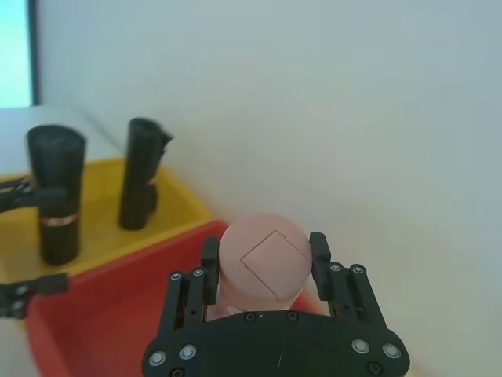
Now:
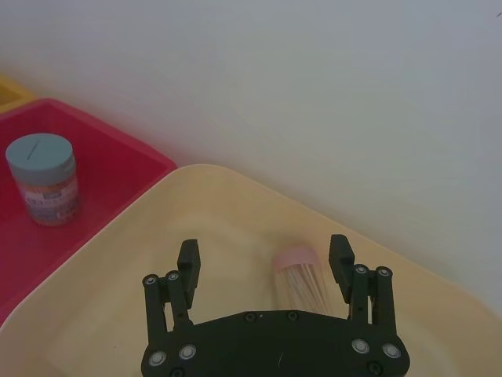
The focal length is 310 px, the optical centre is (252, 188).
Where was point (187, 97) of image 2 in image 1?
[336, 255]
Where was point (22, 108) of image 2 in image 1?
[203, 228]
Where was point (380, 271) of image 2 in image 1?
on the gripper
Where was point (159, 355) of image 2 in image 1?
on the gripper
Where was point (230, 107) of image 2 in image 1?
[376, 277]
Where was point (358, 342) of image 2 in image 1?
on the gripper
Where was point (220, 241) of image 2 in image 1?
out of view
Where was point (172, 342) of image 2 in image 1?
on the gripper
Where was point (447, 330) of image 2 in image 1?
out of view
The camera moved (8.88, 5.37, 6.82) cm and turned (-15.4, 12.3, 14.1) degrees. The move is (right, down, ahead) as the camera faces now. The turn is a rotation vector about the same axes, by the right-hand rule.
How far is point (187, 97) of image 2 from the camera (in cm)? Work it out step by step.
In image 1: (336, 255)
Lens distortion: small
With the camera's turn undone = (336, 255) rotated by (15.4, -12.3, -14.1) degrees = (270, 157)
Parallax in x = 270 − 187 = 83 px
Pixels from centre = 270 − 252 = 18 px
Depth = (focal length × move right − pixels from centre × move ahead) ÷ parallax = (310 × 8.88 − 18 × 6.82) ÷ 83 = (2752.8 − 122.76) ÷ 83 = 2630.04 ÷ 83 = 31.7 cm
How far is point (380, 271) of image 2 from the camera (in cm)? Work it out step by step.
In image 1: it moves with the camera, so can't triangulate
Estimated depth ≈ 14.9 cm
